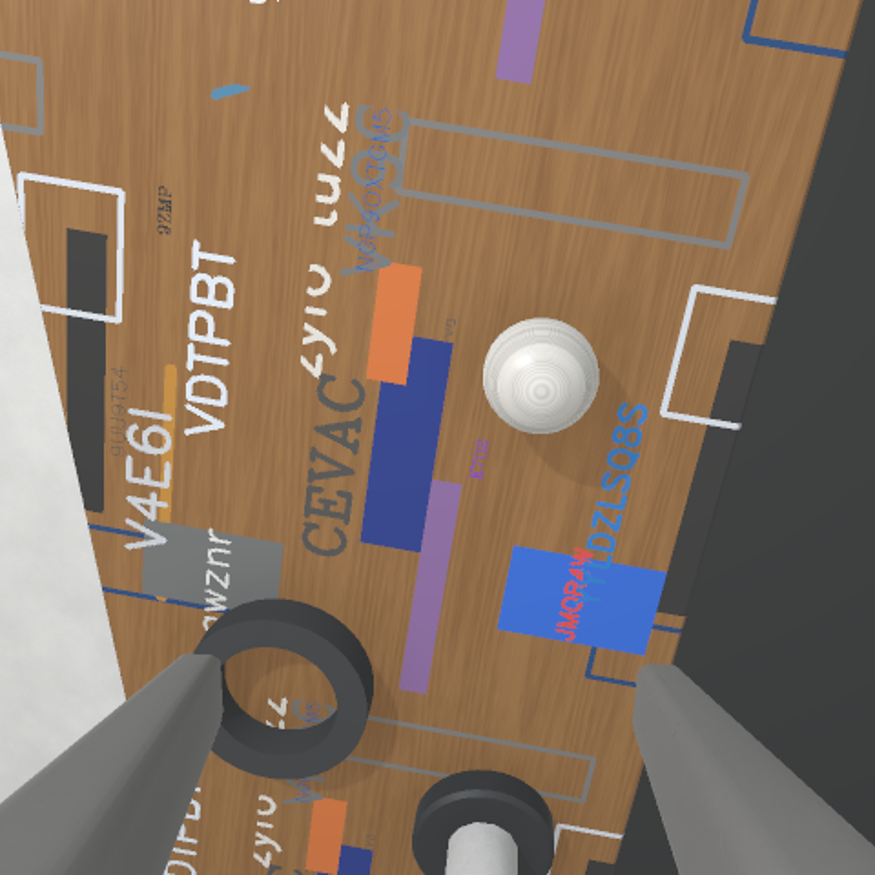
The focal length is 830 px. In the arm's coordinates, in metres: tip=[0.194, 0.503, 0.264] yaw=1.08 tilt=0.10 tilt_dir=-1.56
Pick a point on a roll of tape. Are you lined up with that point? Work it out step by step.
Roll of tape: pixel (316, 644)
Going straight down, the gripper lands at: (485, 371)
Gap right in the picture ~ -0.090 m
Gap up in the picture ~ -0.169 m
Picture right, in the arm's axes = (cos(yaw), sin(yaw)) = (cos(1.08), sin(1.08)) = (0.471, 0.882)
Picture up, in the arm's axes = (-sin(yaw), cos(yaw)) = (-0.882, 0.471)
Move = gap right * picture right + gap up * picture up = -0.090 * (0.471, 0.882) + (-0.169) * (-0.882, 0.471) = (0.107, -0.159) m
New position = tip + move = (0.194, 0.503) + (0.107, -0.159) = (0.301, 0.344) m
Distance to move = sqrt(0.107**2 + (-0.159)**2) = 0.192 m
Lined up (within 0.02 m)? 0.192 >= 0.02, so no
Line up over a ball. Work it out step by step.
Ball: pixel (540, 376)
Going straight down, the gripper lands at: (485, 371)
Gap right in the picture ~ 0.026 m
Gap up in the picture ~ 0.004 m
Picture right, in the arm's axes = (cos(yaw), sin(yaw)) = (cos(1.08), sin(1.08)) = (0.471, 0.882)
Picture up, in the arm's axes = (-sin(yaw), cos(yaw)) = (-0.882, 0.471)
Move = gap right * picture right + gap up * picture up = 0.026 * (0.471, 0.882) + 0.004 * (-0.882, 0.471) = (0.009, 0.025) m
New position = tip + move = (0.194, 0.503) + (0.009, 0.025) = (0.203, 0.528) m
Distance to move = sqrt(0.009**2 + 0.025**2) = 0.027 m
Lined up before the move (within 0.02 m)? 0.027 >= 0.02, so no
